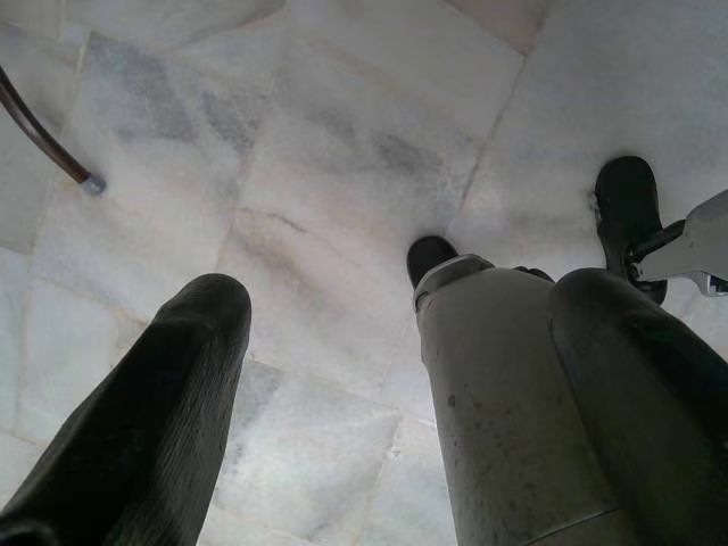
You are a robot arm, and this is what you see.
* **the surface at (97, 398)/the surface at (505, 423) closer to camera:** the surface at (97, 398)
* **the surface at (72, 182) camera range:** 62.7 centimetres
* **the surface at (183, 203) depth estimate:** 61.6 centimetres
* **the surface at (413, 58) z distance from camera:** 56.6 centimetres
